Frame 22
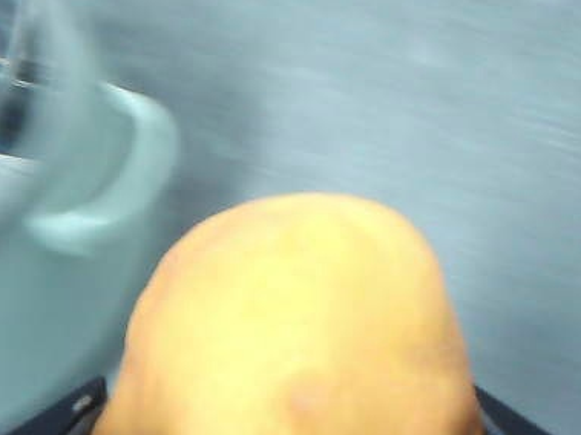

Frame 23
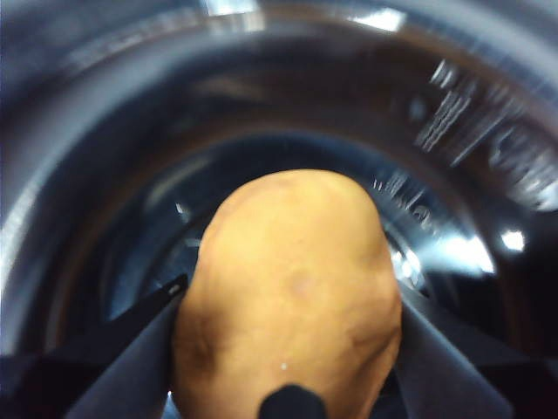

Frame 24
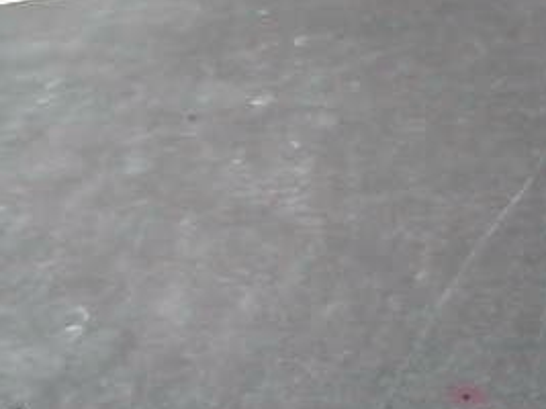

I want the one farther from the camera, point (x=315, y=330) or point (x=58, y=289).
point (x=58, y=289)

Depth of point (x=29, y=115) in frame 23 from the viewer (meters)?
0.123

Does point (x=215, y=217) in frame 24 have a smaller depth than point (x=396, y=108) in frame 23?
no

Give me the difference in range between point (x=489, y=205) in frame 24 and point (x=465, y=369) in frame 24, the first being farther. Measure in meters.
0.082

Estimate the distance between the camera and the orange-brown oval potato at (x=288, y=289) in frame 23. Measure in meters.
0.086

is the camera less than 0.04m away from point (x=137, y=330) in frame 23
no

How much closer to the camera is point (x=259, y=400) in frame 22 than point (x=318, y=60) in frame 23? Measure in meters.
0.046

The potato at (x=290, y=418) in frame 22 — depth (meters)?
0.080

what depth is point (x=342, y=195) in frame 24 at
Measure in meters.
0.419

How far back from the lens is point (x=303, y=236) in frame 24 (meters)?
0.396

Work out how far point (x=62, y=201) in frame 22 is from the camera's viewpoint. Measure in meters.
0.274

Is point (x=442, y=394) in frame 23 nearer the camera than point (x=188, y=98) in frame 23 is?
yes

